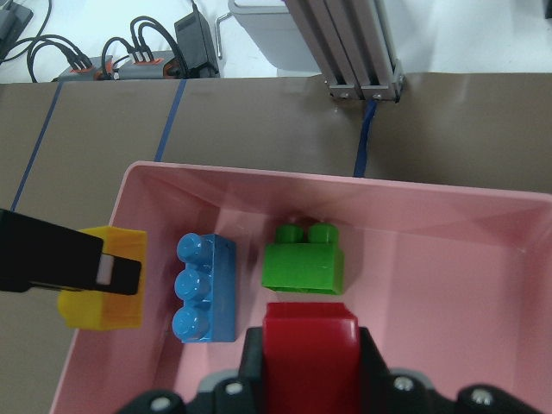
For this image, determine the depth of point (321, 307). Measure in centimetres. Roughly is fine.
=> About 15 centimetres
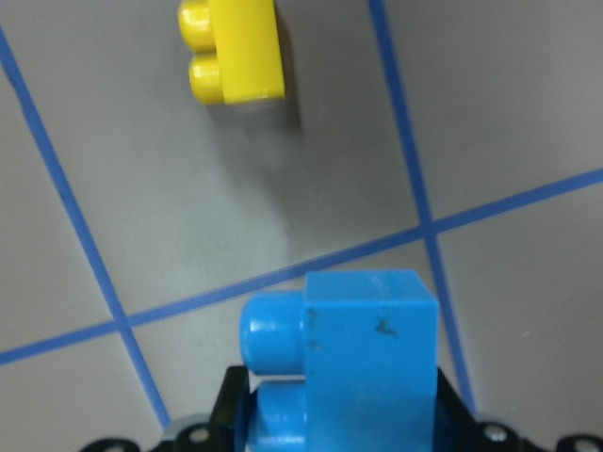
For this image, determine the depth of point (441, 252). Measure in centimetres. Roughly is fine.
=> About 36 centimetres
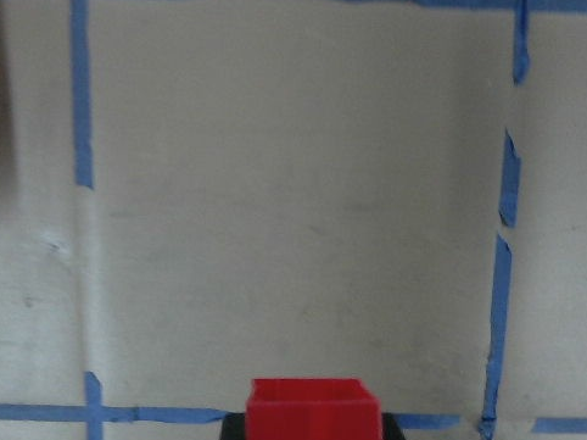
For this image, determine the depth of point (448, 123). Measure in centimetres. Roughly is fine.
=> About 32 centimetres
